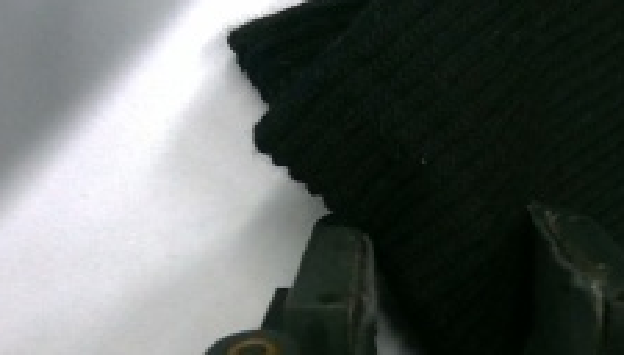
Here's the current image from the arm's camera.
what is distance of the surface at x=264, y=348 to the camera
In mm, please. Return JSON.
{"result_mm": 69}
Who's closer to the camera, the surface at x=422, y=231 or the surface at x=259, y=217? Return JSON.
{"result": "surface at x=422, y=231"}
Am I right that the surface at x=228, y=117 is closer to the camera than the surface at x=536, y=262, or not? Return JSON.
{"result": false}
Where along the depth axis is the surface at x=62, y=62, counting from the camera, in mm? Return JSON.
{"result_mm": 112}
Estimate depth: the surface at x=84, y=298. In mm, please. Return JSON.
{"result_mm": 103}
Measure the straight-line distance from the surface at x=228, y=117 to the surface at x=536, y=262. In mm, please. Return JSON.
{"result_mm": 61}
What's the distance between the surface at x=259, y=217 and the surface at x=264, y=348, in mm? Return JSON.
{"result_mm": 44}
